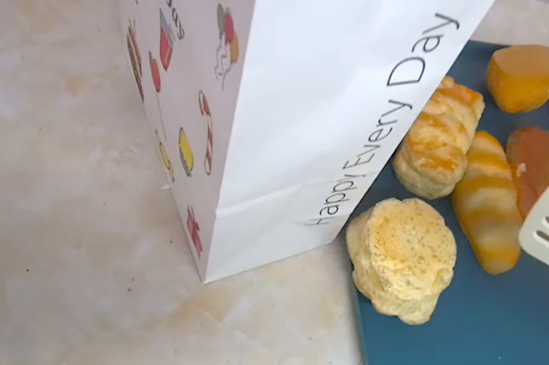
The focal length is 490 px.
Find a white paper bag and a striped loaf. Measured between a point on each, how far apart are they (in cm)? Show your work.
White paper bag: pixel (322, 49), depth ≈ 19.2 cm
Striped loaf: pixel (490, 202), depth ≈ 42.3 cm
Gap across the image ≈ 14.5 cm
Depth gap = 42.3 − 19.2 = 23.1 cm
Total distance = √(gap across the image² + depth gap²) = √(14.5² + 23.1²) = 27.3 cm
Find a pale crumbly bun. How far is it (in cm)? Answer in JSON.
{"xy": [406, 258], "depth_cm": 36.1}
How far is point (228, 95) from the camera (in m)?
0.20
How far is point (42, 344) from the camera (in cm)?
32.3
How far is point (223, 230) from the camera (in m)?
0.30
